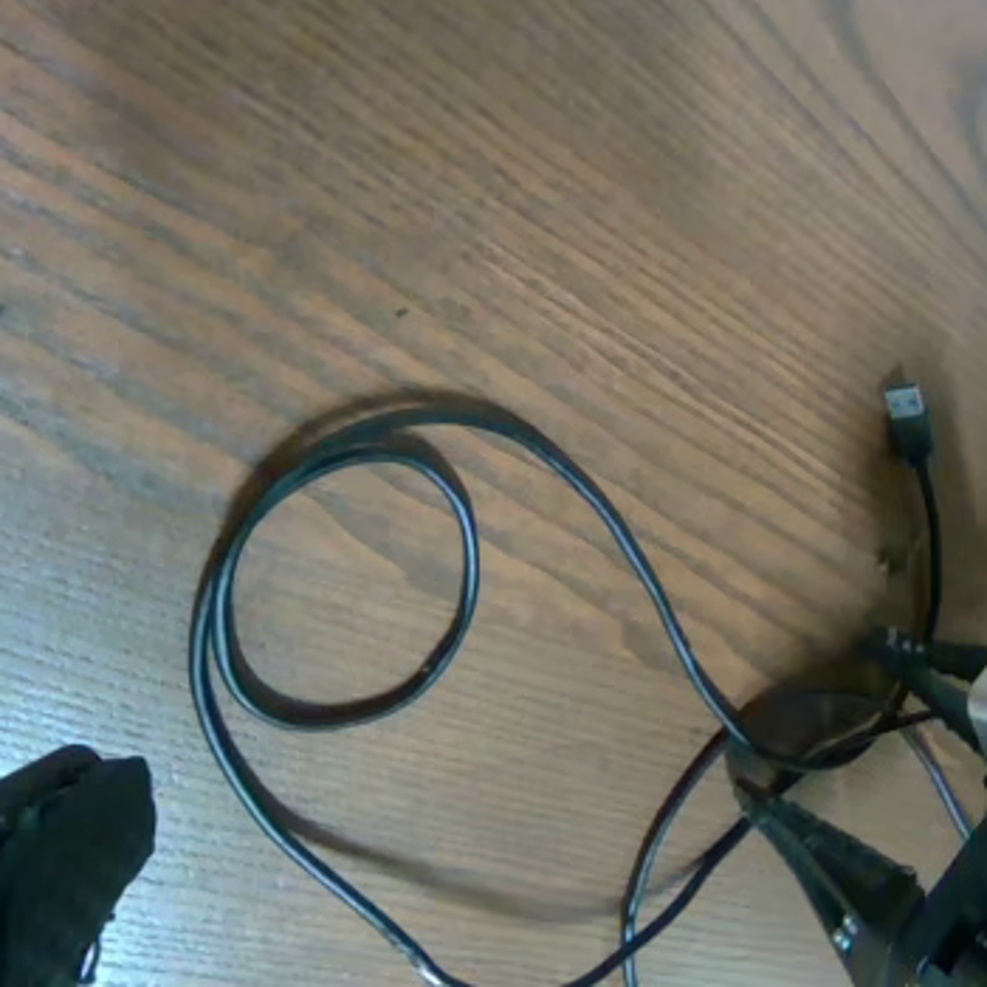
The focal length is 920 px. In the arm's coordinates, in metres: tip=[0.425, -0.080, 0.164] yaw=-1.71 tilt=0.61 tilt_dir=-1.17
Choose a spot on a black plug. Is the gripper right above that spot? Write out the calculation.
Black plug: at (912, 424)
Spot straight below the gripper: (238, 524)
Gap right in the picture ~ 0.246 m
Gap up in the picture ~ 0.017 m
Picture right, in the arm's axes = (cos(yaw), sin(yaw)) = (cos(-1.71), sin(-1.71)) = (-0.139, -0.990)
Picture up, in the arm's axes = (-sin(yaw), cos(yaw)) = (0.990, -0.139)
Move = gap right * picture right + gap up * picture up = 0.246 * (-0.139, -0.990) + 0.017 * (0.990, -0.139) = (-0.017, -0.246) m
New position = tip + move = (0.425, -0.080) + (-0.017, -0.246) = (0.408, -0.326) m
Length of the move = sqrt((-0.017)**2 + (-0.246)**2) = 0.247 m
Lined up (within 0.02 m)? 0.247 >= 0.02, so no
